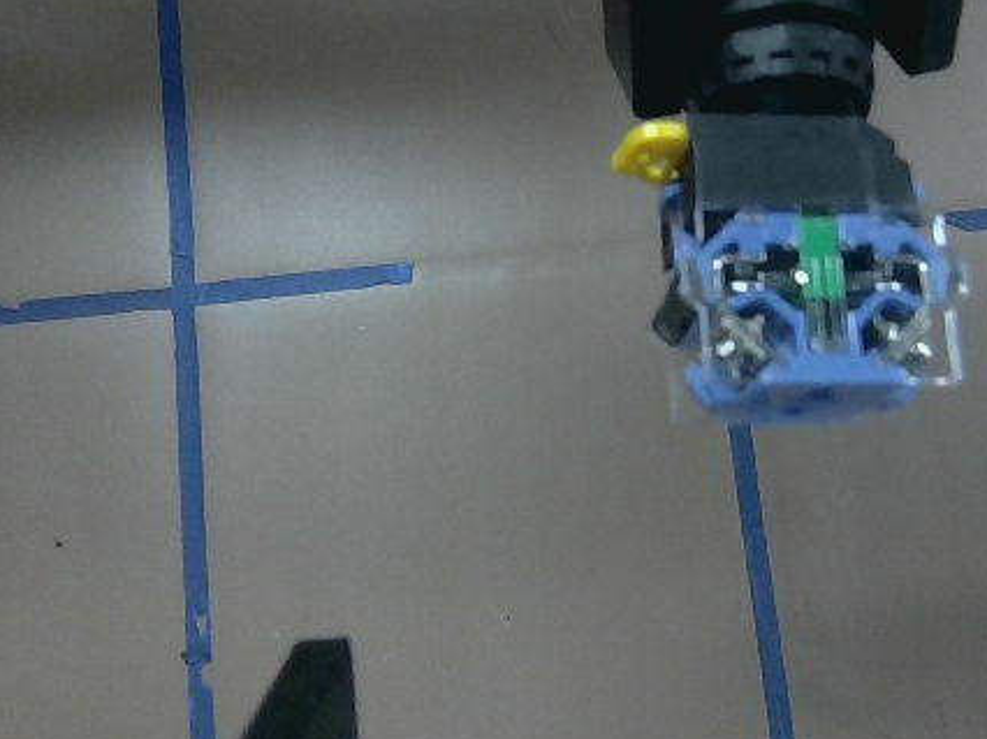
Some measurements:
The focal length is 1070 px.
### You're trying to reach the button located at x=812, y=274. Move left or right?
Right.

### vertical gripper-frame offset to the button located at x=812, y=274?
5.7 cm up.

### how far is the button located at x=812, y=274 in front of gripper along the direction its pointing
2.1 cm.

